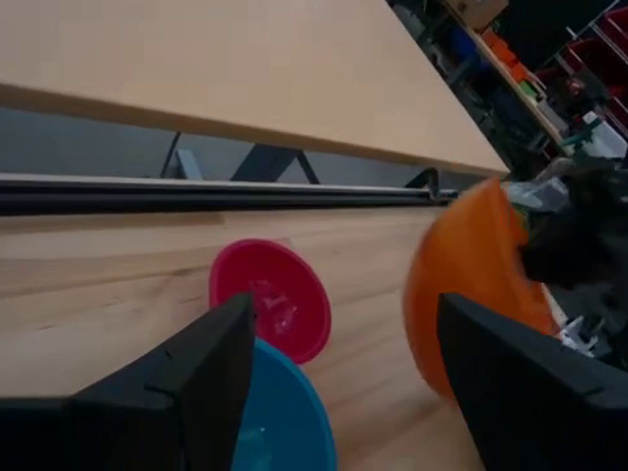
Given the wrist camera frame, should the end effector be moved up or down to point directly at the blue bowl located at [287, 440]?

down

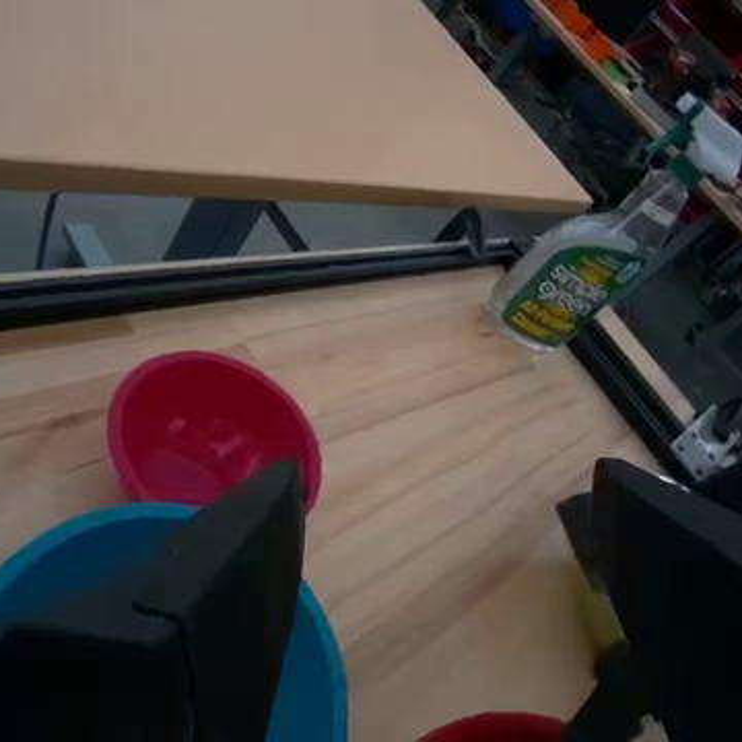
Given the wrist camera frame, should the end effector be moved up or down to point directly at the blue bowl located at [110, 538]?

down

